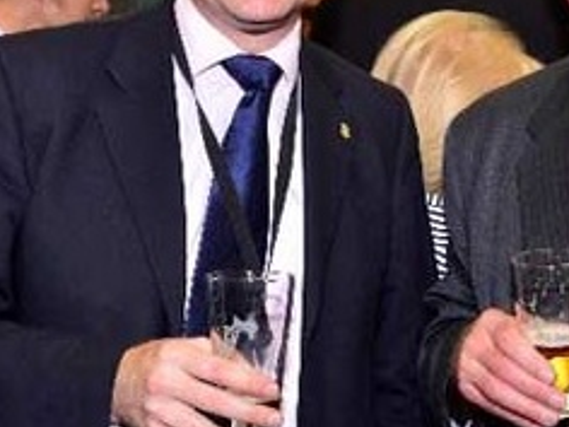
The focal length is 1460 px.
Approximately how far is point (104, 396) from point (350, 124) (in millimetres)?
482

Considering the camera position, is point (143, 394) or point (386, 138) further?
point (386, 138)

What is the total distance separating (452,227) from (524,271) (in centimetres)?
32

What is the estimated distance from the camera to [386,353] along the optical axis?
1.75 m

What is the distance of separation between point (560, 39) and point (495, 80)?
1043 millimetres

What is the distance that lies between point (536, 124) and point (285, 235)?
35 centimetres

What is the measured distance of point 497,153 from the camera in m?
1.78

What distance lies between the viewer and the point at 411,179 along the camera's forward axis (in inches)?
71.1

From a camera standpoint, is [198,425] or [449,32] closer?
[198,425]

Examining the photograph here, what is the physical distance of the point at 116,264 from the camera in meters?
1.55

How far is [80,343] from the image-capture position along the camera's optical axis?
1.48m

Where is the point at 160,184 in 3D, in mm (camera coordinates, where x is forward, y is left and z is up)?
(1575, 132, 31)

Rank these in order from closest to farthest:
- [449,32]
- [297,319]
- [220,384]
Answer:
[220,384] < [297,319] < [449,32]

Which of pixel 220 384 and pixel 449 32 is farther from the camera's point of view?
pixel 449 32

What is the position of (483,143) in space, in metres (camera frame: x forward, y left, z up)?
(1.81, -0.25, 0.09)

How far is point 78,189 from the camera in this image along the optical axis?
1.57m

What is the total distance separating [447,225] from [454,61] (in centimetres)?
36

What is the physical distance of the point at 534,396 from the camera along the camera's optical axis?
4.89ft

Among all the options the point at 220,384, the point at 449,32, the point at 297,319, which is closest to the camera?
the point at 220,384

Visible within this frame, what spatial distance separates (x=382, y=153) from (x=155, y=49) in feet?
1.00

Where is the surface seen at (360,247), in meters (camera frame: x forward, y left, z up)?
(1.68, -0.09, -0.04)

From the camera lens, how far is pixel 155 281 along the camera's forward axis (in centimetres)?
155

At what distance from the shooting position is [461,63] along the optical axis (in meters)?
2.10
